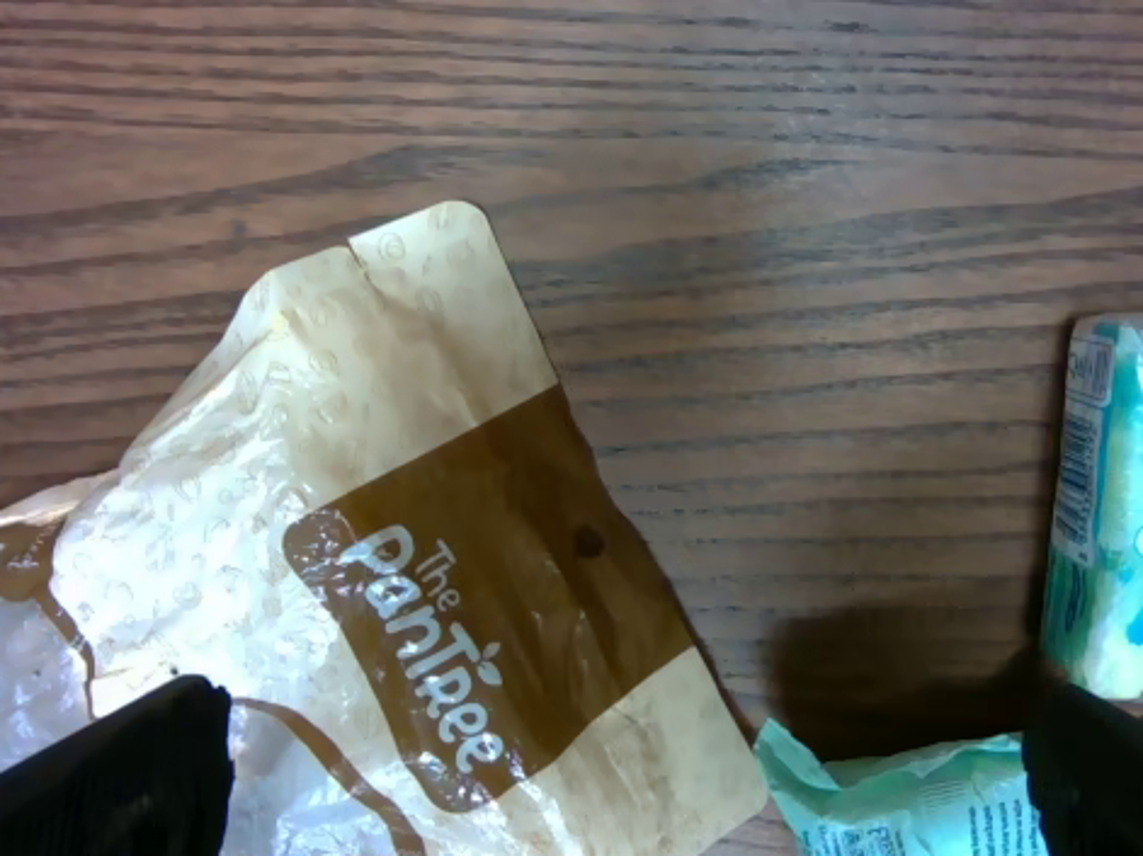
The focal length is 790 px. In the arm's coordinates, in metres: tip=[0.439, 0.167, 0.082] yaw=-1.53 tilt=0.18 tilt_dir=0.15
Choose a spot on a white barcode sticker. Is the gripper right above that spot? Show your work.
White barcode sticker: at (1081, 423)
Where the gripper would land: (659, 491)
Offset right in the picture ≈ 0.085 m
Offset up in the picture ≈ 0.021 m
Picture right, in the arm's axes = (cos(yaw), sin(yaw)) = (cos(-1.53), sin(-1.53)) = (0.041, -0.999)
Picture up, in the arm's axes = (-sin(yaw), cos(yaw)) = (0.999, 0.041)
Move = offset right × picture right + offset up × picture up = 0.085 × (0.041, -0.999) + 0.021 × (0.999, 0.041) = (0.024, -0.084) m
Goal = tip + move = (0.439, 0.167) + (0.024, -0.084) = (0.463, 0.083) m
Distance to move = √(0.024² + (-0.084)²) = 0.087 m
Lined up (within 0.02 m)? 0.087 ≥ 0.02, so no
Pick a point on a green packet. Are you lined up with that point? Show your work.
Green packet: at (925, 811)
Where the gripper would land: (659, 491)
Offset right in the picture ≈ 0.055 m
Offset up in the picture ≈ -0.054 m
Picture right, in the arm's axes = (cos(yaw), sin(yaw)) = (cos(-1.53), sin(-1.53)) = (0.041, -0.999)
Picture up, in the arm's axes = (-sin(yaw), cos(yaw)) = (0.999, 0.041)
Move = offset right × picture right + offset up × picture up = 0.055 × (0.041, -0.999) + (-0.054) × (0.999, 0.041) = (-0.052, -0.057) m
Goal = tip + move = (0.439, 0.167) + (-0.052, -0.057) = (0.387, 0.110) m
Distance to move = √((-0.052)² + (-0.057)²) = 0.077 m
Lined up (within 0.02 m)? 0.077 ≥ 0.02, so no
